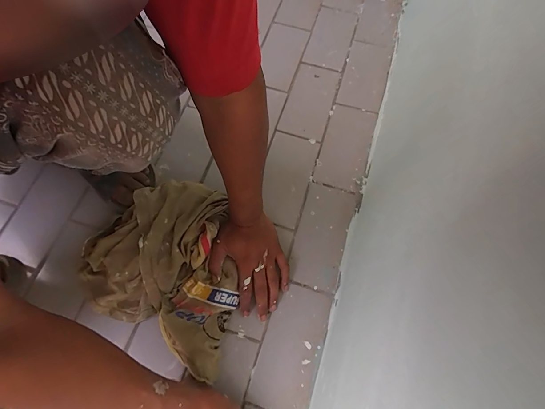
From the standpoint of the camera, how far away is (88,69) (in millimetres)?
229

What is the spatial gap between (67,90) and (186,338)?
39.3 cm

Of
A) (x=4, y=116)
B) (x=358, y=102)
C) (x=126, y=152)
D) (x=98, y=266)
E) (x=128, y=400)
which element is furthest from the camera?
(x=358, y=102)

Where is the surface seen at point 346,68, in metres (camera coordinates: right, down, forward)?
(0.171, -0.316, 0.726)

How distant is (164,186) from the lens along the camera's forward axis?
568mm

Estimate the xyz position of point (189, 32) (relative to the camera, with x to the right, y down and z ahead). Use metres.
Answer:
(-0.073, -0.151, 0.275)

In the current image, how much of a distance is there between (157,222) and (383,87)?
0.568m

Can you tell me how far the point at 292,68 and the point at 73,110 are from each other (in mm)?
585

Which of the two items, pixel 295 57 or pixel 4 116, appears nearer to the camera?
pixel 4 116

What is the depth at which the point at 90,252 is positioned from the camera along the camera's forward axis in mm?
535

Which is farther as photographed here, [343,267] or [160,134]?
[343,267]

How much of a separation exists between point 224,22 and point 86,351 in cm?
35.8

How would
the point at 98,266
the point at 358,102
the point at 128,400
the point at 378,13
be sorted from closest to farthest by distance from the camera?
the point at 128,400, the point at 98,266, the point at 358,102, the point at 378,13

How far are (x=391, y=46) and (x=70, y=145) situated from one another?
752 millimetres

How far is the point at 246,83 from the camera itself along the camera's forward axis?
1.058 ft

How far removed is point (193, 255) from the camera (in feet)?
1.673

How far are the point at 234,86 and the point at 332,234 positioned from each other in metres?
0.354

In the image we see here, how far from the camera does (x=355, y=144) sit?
660mm

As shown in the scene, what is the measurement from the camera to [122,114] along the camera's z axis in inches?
9.99

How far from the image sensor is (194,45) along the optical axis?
283 mm

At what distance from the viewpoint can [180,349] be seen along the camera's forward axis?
498 millimetres

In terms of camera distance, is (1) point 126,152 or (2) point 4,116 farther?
(1) point 126,152

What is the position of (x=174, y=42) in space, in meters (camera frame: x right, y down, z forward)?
(-0.091, -0.150, 0.288)
